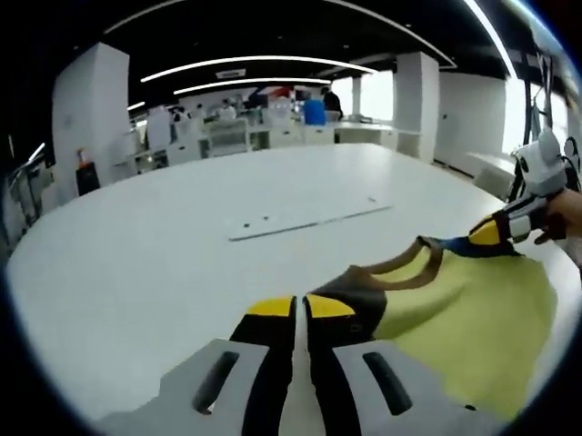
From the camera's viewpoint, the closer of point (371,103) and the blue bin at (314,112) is the blue bin at (314,112).
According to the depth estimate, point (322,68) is four hundred ninety-four centimetres from the camera.
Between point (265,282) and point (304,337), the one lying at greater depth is point (265,282).
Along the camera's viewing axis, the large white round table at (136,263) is twenty centimetres out.
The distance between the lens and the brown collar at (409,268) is nineteen centimetres.
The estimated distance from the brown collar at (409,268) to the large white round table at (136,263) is thirty-six centimetres.
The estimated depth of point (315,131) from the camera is two hundred fifteen centimetres.
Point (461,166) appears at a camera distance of three hundred fourteen centimetres.
